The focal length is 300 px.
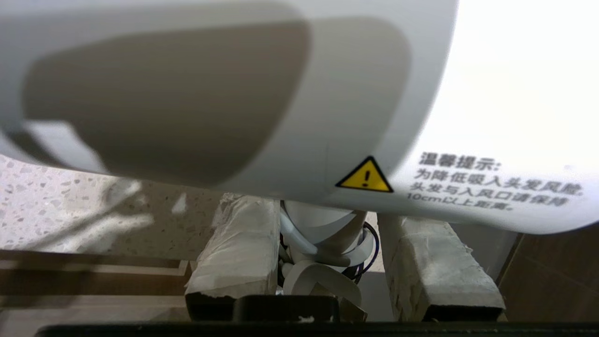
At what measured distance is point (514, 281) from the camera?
2.650 ft

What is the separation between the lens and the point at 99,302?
1.733 ft

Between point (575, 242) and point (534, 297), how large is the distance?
173 mm

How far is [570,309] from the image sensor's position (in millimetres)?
708

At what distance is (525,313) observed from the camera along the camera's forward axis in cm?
78.0

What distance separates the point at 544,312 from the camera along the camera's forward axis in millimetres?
748

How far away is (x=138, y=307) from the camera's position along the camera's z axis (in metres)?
0.552

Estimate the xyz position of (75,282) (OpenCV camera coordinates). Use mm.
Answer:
(-417, 203, 544)

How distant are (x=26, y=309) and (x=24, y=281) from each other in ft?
0.204

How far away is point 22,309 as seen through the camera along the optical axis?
1.547 feet

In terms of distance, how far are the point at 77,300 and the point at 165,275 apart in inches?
6.04

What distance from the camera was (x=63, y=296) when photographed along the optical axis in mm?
513

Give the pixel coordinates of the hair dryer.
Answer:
(281, 93)

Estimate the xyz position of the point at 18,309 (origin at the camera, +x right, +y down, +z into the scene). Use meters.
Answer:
(-0.448, 0.218, 0.470)
